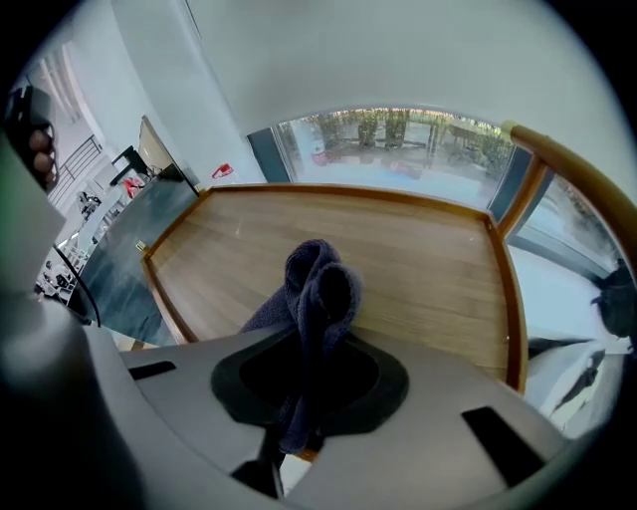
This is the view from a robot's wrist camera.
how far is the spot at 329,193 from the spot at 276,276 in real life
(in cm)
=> 15.7 centimeters.
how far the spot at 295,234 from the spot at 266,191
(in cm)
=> 15.8 centimeters.
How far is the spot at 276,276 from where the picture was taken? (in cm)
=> 16.5 centimeters.
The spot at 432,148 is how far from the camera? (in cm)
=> 43.2 centimeters.
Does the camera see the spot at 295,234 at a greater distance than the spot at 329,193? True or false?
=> False.
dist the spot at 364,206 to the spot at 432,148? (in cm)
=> 55.6 centimeters.
